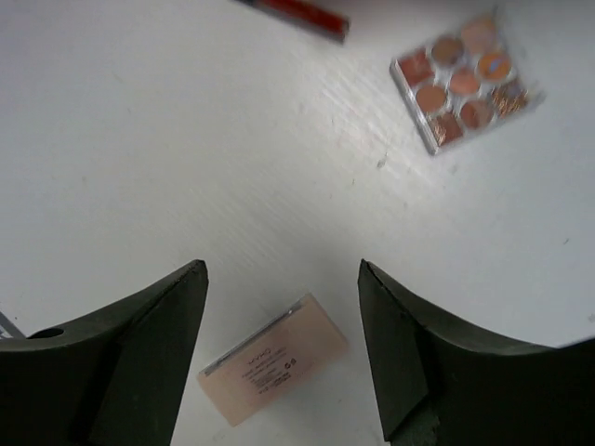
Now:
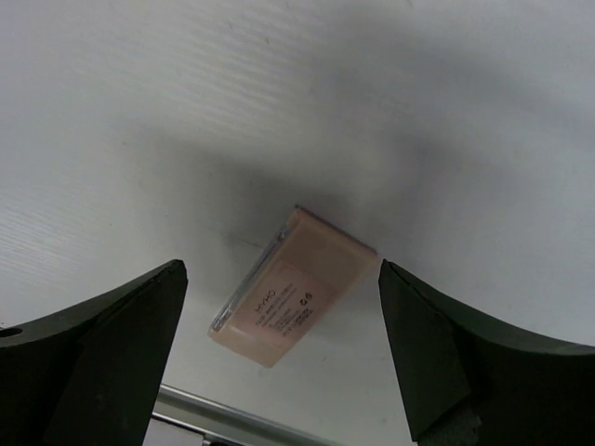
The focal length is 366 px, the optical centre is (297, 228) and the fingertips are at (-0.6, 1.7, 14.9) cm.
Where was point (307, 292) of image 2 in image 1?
[293, 358]
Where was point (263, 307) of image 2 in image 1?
[256, 361]
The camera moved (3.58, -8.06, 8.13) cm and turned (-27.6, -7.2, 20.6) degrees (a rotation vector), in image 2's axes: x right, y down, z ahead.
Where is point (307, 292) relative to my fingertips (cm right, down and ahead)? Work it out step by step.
In image 1: (293, 358)
Lens distortion: small
With the camera's turn undone = (293, 358) rotated by (27.6, 7.2, -20.6) degrees = (351, 165)
Parallax in y = 165 - 292 = -127 px
Pixels from centre = 165 - 228 = -63 px
Depth = (focal length * move down - pixels from centre * move ahead) / parallax = (366 * (-8.06) - (-63) * 8.13) / (-127) = (-2949.96 - (-512.19)) / (-127) = -2437.77 / (-127) = 19.2 cm
Right of the camera = (x - centre x) * depth / focal length = (307 - 297) * 19.2 / 366 = 0.5 cm
Down from the camera = (y - centre y) * depth / focal length = (292 - 228) * 19.2 / 366 = 3.4 cm
Offset = (right, down, depth) - fingertips = (0.5, 3.4, 19.2) - (-0.6, 1.7, 14.9) = (1.1, 1.7, 4.3) cm
Between the fingers? no
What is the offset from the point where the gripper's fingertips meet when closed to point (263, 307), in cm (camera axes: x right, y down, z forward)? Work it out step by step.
In image 1: (256, 361)
Lens distortion: small
With the camera's turn undone = (256, 361) rotated by (27.6, 7.2, -20.6) degrees = (319, 180)
Parallax in y = 180 - 307 = -127 px
Pixels from centre = 180 - 228 = -48 px
Depth = (focal length * move down - pixels from centre * move ahead) / parallax = (366 * (-8.06) - (-48) * 8.13) / (-127) = (-2949.96 - (-390.24)) / (-127) = -2559.72 / (-127) = 20.2 cm
Right of the camera = (x - centre x) * depth / focal length = (263 - 297) * 20.2 / 366 = -1.9 cm
Down from the camera = (y - centre y) * depth / focal length = (307 - 228) * 20.2 / 366 = 4.4 cm
Offset = (right, down, depth) - fingertips = (-1.9, 4.4, 20.2) - (-0.6, 1.7, 14.9) = (-1.3, 2.7, 5.3) cm
Between the fingers? no
